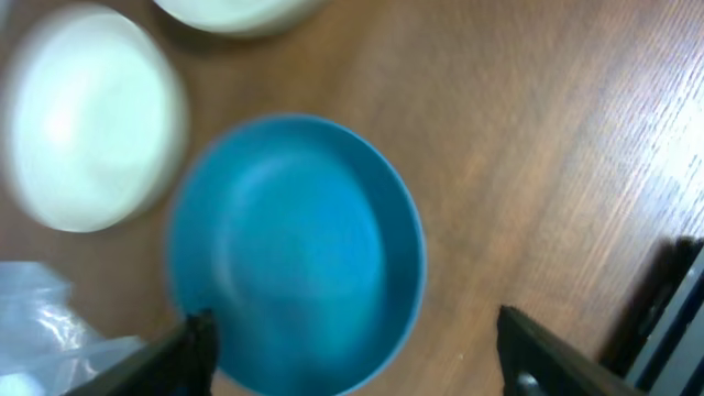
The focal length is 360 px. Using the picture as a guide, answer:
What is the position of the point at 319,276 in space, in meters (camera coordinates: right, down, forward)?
(-0.024, 0.064, 0.287)

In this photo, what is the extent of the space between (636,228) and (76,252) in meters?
0.510

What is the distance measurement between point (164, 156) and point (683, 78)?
418 mm

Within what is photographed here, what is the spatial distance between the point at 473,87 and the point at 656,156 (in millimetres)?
125

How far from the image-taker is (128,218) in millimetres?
353

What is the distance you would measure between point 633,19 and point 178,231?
356mm

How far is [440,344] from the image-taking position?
0.263 m

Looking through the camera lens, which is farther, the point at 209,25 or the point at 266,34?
the point at 266,34

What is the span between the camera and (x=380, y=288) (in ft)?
0.882

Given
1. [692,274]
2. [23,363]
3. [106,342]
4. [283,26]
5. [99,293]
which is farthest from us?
[23,363]

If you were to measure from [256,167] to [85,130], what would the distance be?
231 millimetres

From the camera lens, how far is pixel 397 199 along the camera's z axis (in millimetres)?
257

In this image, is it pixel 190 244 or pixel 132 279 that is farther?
pixel 132 279

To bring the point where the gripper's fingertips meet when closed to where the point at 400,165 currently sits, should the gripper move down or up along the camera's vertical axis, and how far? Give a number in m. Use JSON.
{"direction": "up", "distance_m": 0.059}

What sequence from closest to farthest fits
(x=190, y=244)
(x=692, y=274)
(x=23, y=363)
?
(x=692, y=274)
(x=190, y=244)
(x=23, y=363)

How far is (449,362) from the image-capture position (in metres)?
0.260

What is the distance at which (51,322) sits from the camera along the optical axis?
15.35 inches

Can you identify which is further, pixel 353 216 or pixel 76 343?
pixel 76 343

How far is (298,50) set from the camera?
0.311 meters

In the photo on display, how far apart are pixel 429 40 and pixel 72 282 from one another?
43.7 cm

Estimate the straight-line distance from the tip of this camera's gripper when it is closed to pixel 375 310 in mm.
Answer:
181

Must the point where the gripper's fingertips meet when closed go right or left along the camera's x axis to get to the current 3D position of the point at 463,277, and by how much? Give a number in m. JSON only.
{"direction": "right", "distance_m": 0.084}

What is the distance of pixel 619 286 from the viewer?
9.07 inches

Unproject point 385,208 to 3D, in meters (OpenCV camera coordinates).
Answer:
(0.027, 0.009, 0.267)

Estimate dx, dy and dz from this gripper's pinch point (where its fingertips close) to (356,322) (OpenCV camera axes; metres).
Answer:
(0.006, 0.062, 0.178)

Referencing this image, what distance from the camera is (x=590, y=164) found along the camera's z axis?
9.42 inches

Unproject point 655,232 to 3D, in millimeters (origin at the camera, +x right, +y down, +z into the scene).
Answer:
(196, 23, 226)
